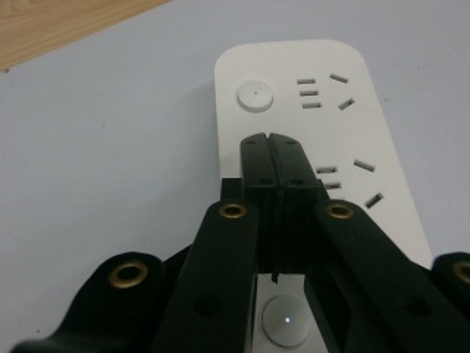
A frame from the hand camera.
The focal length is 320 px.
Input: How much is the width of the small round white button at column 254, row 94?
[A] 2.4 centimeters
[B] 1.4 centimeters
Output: [B] 1.4 centimeters
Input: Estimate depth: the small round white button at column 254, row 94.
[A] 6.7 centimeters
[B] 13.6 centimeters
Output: [B] 13.6 centimeters
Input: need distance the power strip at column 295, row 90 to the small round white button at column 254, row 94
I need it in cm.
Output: 1.8 centimeters
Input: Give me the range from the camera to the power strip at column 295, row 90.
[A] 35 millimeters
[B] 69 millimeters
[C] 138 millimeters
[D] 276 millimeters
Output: [C] 138 millimeters
